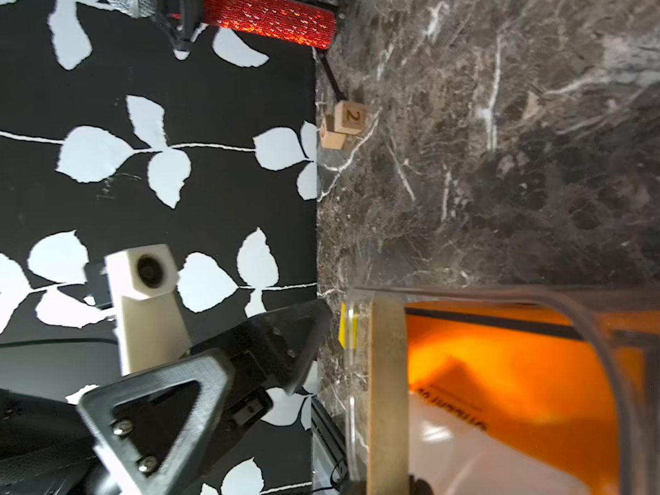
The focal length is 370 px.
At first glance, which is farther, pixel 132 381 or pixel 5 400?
pixel 5 400

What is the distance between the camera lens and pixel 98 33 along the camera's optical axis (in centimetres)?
66.9

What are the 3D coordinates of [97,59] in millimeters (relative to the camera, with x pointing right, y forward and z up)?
(-355, 668, 270)

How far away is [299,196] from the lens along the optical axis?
0.754 meters

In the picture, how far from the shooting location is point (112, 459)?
18.9 centimetres

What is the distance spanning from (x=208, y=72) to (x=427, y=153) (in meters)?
0.516

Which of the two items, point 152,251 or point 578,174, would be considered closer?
point 578,174

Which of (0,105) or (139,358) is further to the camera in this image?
(0,105)

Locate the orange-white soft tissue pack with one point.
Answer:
(534, 378)

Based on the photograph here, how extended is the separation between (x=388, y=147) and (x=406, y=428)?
37.9 centimetres

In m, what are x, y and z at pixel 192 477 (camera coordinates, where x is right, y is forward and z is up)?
(-0.070, 0.198, -0.113)

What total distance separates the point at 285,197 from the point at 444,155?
470 millimetres

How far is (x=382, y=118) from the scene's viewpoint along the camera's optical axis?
1.428 feet

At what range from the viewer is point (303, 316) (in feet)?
0.885

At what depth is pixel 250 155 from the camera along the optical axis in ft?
2.395

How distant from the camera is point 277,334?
29.7 cm

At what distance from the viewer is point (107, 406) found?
0.193 meters

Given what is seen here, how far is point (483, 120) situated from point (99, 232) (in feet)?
2.059
